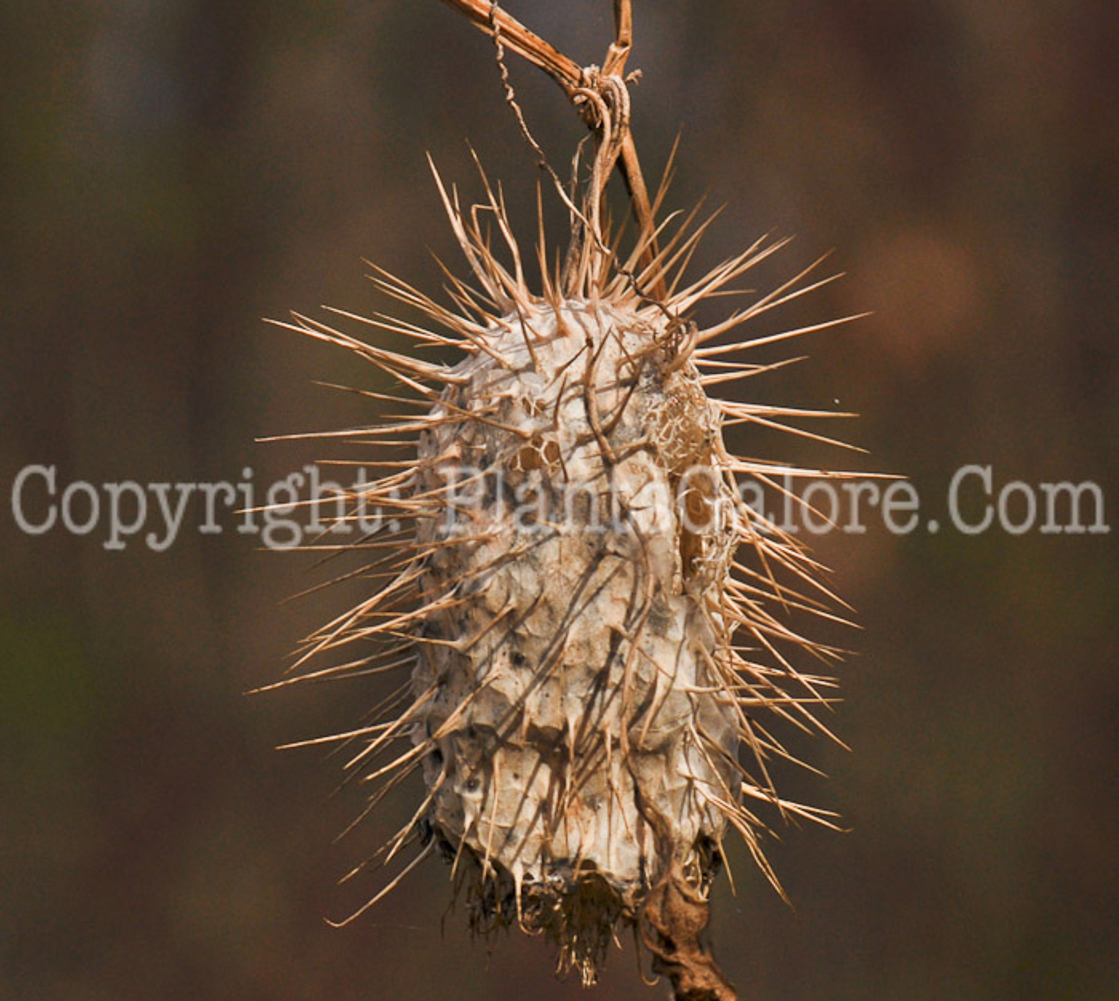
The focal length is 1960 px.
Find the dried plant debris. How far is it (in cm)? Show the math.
Position in the image: (581, 595)
Opposite edges: (491, 192), (593, 973)
Span in the image = √((593 − 491)² + (973 − 192)²) = 788 px
Real span ≈ 6.3 cm
Depth = focal length × real span / span in the image = 1960 × 6.3 / 788 = 15.7 cm
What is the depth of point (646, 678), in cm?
15.4
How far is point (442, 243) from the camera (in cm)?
19.5
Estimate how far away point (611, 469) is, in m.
0.154
